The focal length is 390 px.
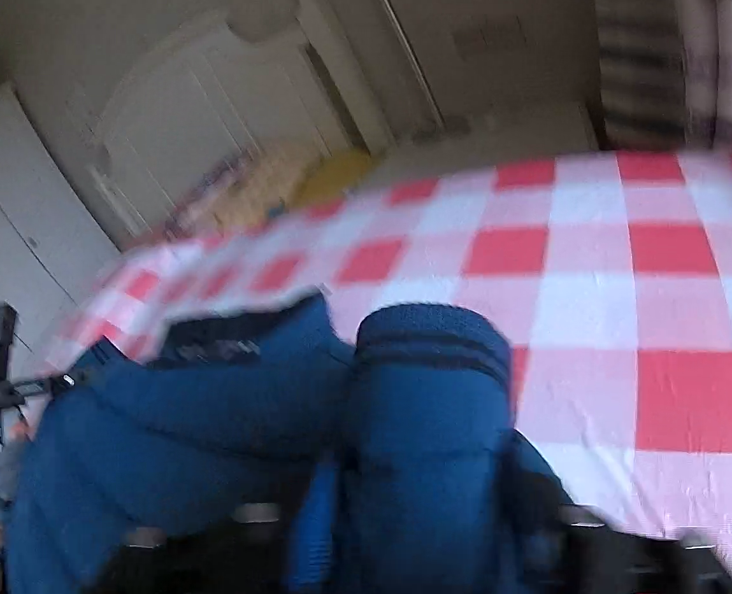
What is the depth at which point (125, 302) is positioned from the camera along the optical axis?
559 millimetres

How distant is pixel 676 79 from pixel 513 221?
497 millimetres

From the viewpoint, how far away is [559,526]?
0.223ft

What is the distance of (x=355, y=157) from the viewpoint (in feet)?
3.55

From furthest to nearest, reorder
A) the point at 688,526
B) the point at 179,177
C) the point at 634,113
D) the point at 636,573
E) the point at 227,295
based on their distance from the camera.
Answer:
the point at 179,177
the point at 634,113
the point at 227,295
the point at 688,526
the point at 636,573

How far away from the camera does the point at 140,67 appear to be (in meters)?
1.10

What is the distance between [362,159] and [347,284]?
822mm

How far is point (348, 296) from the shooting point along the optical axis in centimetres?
30.5

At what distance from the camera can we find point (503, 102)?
89.7cm

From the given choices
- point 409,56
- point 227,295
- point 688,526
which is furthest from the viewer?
point 409,56

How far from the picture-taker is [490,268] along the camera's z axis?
255 millimetres

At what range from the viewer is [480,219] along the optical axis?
302 mm

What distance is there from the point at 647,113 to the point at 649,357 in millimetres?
592

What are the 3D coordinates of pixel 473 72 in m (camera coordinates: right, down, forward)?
(0.253, -0.592, 0.873)

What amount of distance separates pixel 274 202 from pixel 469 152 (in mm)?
513

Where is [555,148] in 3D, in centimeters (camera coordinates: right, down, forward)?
(34.6, -29.4, 64.7)

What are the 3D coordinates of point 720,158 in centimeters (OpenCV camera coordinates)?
(30.4, -13.9, 22.5)

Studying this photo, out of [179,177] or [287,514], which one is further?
[179,177]

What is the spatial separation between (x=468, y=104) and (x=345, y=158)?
0.38 m

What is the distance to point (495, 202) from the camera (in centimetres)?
31.1

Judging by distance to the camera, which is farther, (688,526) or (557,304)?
(557,304)

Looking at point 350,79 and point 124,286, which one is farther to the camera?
point 350,79

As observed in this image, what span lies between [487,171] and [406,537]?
341 millimetres
